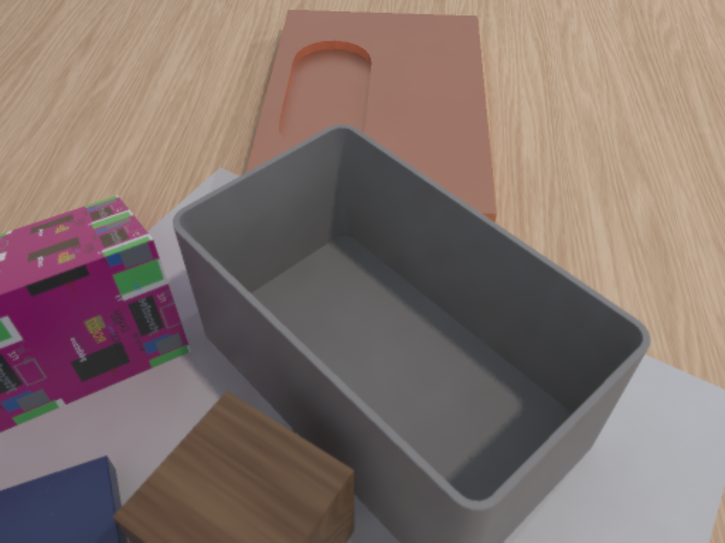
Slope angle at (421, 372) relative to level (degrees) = 0 deg
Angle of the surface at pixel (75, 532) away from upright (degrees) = 90 deg
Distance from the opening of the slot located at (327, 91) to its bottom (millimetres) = 6 millimetres
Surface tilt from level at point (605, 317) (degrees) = 90 deg
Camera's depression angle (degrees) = 49 deg
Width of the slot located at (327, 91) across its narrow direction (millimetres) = 49 millimetres
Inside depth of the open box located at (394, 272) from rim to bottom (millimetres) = 67 millimetres
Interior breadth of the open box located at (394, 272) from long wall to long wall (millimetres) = 85 millimetres
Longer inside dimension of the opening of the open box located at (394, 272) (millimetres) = 151 millimetres
